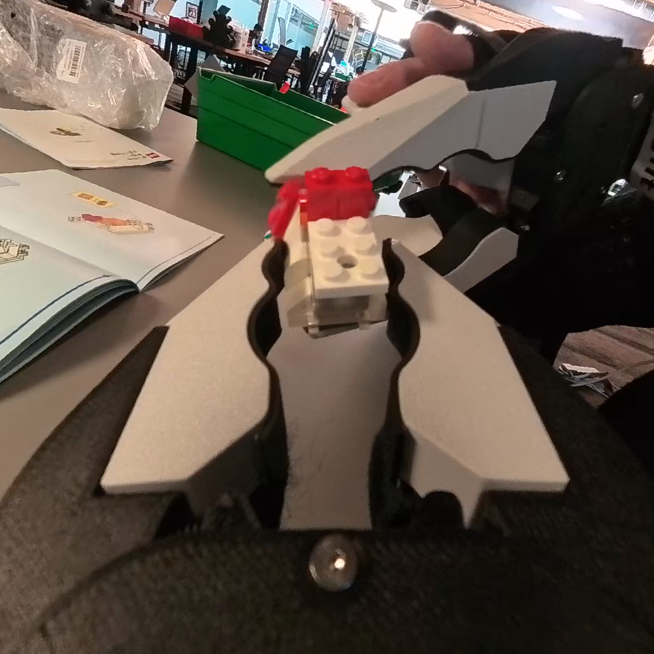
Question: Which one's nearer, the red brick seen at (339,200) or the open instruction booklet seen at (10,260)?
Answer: The red brick.

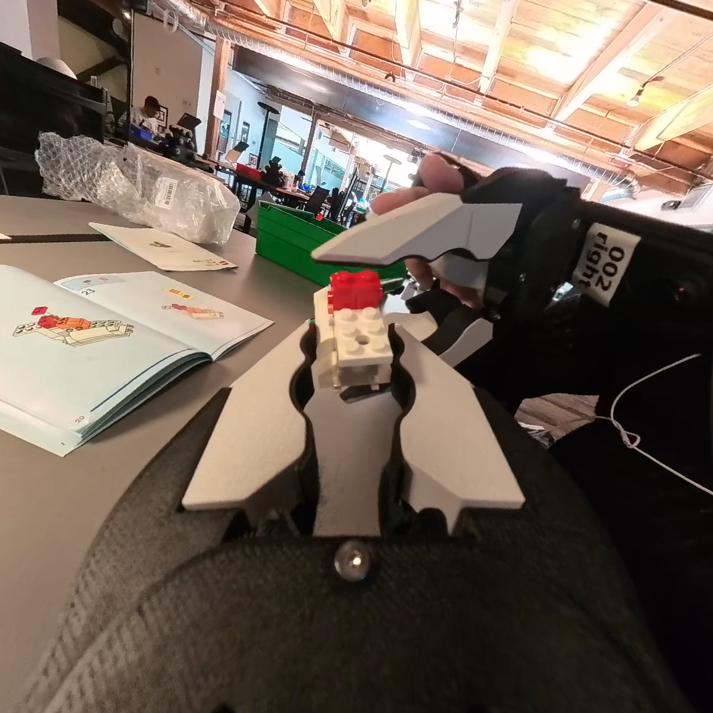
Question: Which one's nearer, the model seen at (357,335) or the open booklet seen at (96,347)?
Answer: The model.

